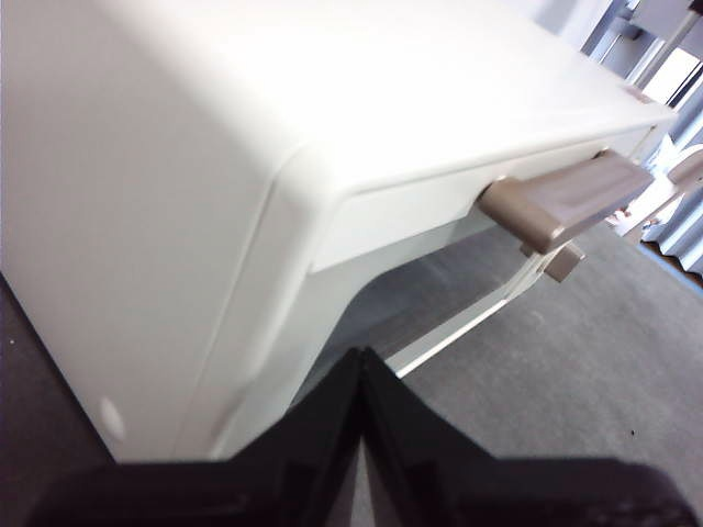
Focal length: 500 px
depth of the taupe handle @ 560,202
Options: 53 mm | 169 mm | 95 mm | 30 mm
169 mm
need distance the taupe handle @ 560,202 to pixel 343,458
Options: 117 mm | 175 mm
117 mm
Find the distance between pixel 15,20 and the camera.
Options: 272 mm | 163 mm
163 mm
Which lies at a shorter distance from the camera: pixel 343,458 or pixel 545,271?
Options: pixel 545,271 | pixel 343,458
pixel 343,458
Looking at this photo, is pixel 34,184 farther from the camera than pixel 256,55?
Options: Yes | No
Yes
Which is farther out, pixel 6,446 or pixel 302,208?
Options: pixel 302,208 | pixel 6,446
pixel 6,446
